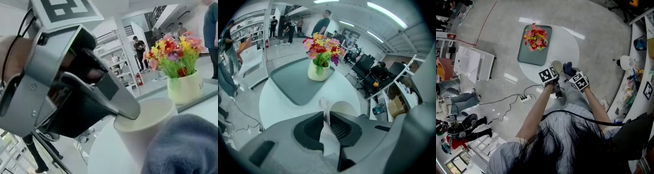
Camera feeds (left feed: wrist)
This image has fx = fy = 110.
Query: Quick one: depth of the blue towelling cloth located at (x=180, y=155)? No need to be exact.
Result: 5 cm.
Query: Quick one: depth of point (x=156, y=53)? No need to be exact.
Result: 26 cm.
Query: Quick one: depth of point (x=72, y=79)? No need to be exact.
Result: 12 cm.
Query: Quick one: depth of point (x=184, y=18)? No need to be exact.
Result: 402 cm.
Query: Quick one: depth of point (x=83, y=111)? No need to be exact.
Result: 14 cm.
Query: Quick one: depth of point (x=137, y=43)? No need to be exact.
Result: 440 cm.
